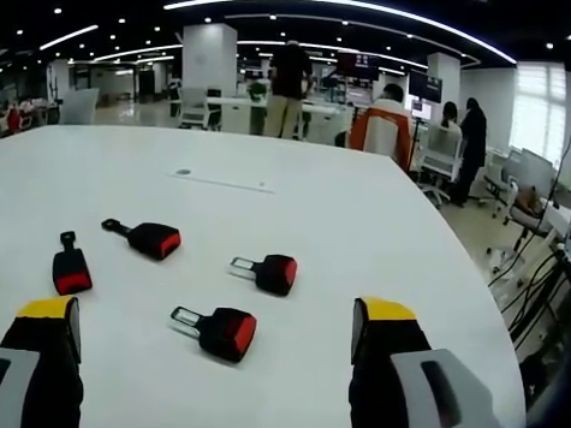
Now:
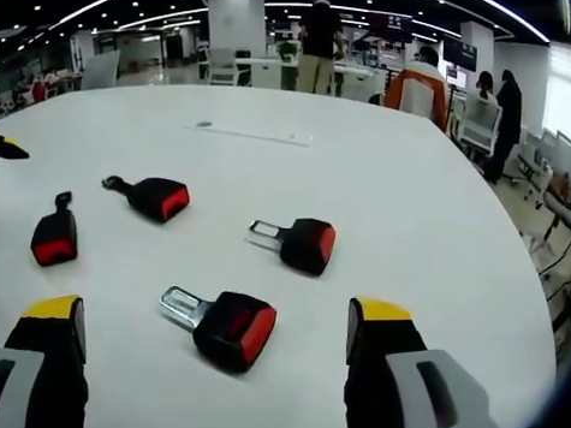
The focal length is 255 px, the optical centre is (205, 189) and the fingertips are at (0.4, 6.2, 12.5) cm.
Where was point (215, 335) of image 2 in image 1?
[215, 335]
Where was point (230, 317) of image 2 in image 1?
[226, 320]
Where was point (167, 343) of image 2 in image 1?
[177, 347]
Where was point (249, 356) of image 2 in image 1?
[241, 349]
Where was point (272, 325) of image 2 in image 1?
[254, 329]
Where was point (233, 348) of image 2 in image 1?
[230, 342]
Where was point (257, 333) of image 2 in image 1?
[245, 334]
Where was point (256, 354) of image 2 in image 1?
[245, 349]
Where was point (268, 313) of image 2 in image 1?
[251, 320]
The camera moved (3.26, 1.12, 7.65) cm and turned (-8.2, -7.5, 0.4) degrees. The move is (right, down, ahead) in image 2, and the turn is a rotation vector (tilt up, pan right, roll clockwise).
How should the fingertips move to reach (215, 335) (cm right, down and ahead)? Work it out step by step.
Match in image 1: (215, 335)
Lens distortion: too large to triangulate
Depth by eye ≈ 14.7 cm
Right of the camera ≈ 0.6 cm
Down from the camera ≈ 9.6 cm
From the fingertips = (right, down, depth) - fingertips = (0.6, 9.6, 14.7) - (0.4, 6.2, 12.5) = (0.2, 3.4, 2.2) cm
Between the fingers? no
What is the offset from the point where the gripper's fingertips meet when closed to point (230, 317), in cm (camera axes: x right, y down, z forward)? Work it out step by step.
Match in image 1: (226, 320)
Lens distortion: too large to triangulate
Depth by eye ≈ 15.5 cm
Right of the camera ≈ 1.7 cm
Down from the camera ≈ 8.7 cm
From the fingertips = (right, down, depth) - fingertips = (1.7, 8.7, 15.5) - (0.4, 6.2, 12.5) = (1.3, 2.5, 3.0) cm
Between the fingers? no
